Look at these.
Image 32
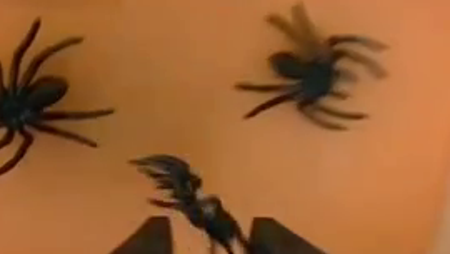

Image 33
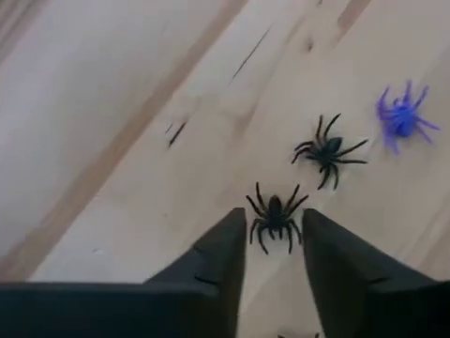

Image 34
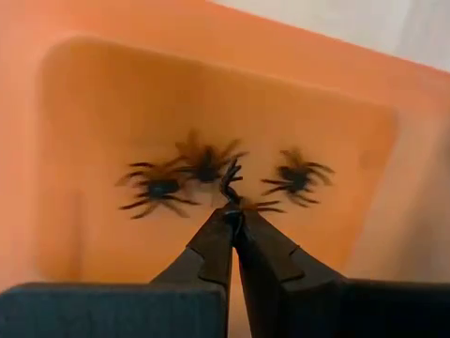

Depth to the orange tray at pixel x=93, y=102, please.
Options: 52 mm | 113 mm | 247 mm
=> 113 mm
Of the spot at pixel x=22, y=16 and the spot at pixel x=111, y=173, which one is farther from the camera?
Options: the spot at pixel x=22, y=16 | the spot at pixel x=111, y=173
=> the spot at pixel x=111, y=173
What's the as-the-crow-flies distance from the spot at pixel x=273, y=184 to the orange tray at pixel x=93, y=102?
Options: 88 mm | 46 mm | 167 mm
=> 88 mm
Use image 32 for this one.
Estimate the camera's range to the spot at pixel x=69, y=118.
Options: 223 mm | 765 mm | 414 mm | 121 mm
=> 121 mm
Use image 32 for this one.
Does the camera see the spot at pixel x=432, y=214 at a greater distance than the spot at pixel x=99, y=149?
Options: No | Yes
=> Yes
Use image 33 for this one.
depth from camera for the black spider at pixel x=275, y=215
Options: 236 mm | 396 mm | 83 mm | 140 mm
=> 140 mm
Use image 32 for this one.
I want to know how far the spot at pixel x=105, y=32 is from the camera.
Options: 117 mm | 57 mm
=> 117 mm
